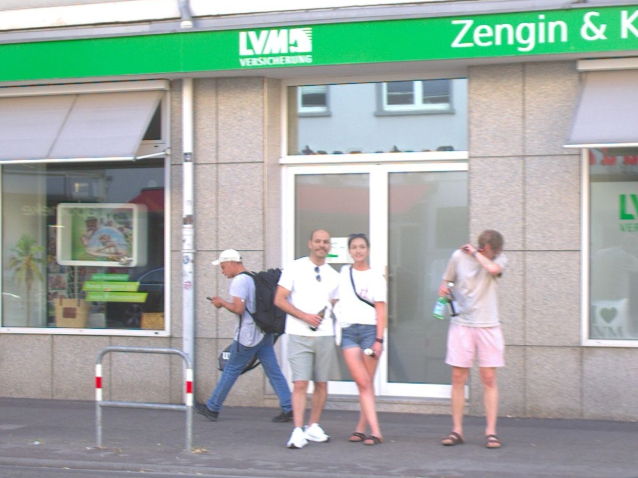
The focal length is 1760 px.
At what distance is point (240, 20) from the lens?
17.6 m

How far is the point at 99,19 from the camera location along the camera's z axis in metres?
18.4

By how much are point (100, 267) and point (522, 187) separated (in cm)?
514

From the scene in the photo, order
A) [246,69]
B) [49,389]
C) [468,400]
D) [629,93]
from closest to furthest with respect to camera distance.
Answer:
[468,400] < [629,93] < [246,69] < [49,389]

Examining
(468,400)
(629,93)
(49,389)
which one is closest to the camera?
(468,400)

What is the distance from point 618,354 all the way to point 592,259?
893 mm

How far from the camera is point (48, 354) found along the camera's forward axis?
18.6 metres

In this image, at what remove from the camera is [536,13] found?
53.1ft

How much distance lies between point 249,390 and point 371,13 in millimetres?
3817

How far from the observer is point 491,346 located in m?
14.2

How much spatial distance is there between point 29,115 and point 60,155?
835 millimetres

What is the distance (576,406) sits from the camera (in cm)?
1594

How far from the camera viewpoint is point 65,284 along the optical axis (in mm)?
19603

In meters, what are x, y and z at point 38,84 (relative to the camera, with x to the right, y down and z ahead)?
(-2.88, -1.58, 18.15)

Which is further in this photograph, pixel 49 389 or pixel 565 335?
pixel 49 389

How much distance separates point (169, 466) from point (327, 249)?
7.22ft

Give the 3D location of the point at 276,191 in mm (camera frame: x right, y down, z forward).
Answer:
(-417, -472, 17394)

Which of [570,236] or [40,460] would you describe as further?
[570,236]

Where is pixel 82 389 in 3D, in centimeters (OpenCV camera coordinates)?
(-246, 156, 1837)

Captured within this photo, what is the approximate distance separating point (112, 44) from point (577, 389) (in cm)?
609

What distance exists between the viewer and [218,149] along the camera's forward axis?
17670 millimetres

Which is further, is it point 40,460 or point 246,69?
point 246,69

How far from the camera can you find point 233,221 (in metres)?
17.6
